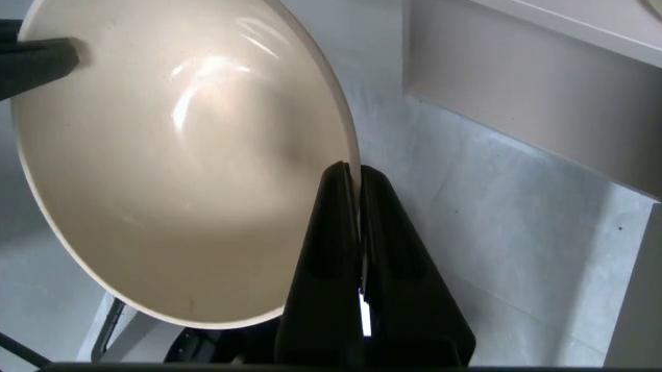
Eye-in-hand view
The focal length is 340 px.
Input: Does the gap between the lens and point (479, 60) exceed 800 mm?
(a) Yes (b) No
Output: (b)
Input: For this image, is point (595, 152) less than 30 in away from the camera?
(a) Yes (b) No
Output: (a)
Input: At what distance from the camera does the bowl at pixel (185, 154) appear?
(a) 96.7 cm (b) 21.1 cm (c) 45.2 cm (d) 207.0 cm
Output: (b)
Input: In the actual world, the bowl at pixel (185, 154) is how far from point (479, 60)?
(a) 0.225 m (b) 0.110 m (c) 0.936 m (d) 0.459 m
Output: (d)
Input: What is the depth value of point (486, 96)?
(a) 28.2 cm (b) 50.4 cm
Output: (b)
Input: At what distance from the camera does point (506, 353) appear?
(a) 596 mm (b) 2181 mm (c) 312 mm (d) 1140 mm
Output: (a)
